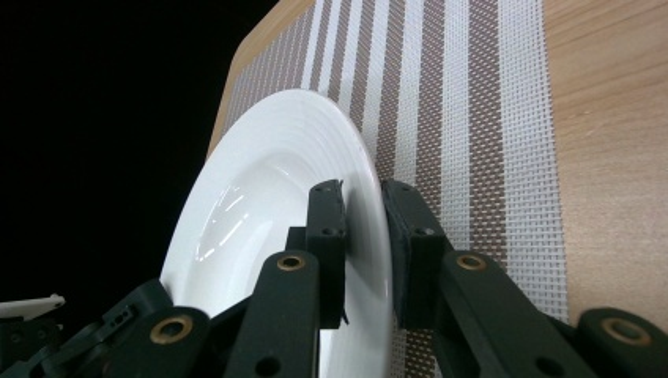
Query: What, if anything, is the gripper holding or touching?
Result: The gripper is holding the rim of a white plate between its two jaws.
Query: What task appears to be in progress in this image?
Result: Picking up or placing dishware
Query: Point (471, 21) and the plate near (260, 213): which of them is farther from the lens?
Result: The plate near (260, 213)
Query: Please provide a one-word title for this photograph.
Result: Grasp
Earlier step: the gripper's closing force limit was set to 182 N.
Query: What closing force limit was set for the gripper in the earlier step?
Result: 182 N
